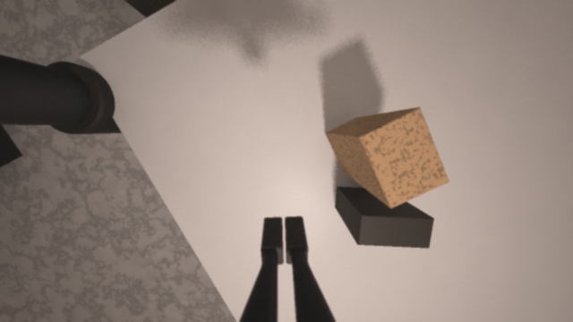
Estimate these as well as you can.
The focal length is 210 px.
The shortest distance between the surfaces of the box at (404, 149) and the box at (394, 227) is 2.2 centimetres.
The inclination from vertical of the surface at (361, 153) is 0 deg.
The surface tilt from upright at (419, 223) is 88 deg.
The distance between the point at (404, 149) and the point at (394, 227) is 8.9 centimetres.
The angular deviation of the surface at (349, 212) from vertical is 0 deg.
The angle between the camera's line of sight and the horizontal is 81 deg.
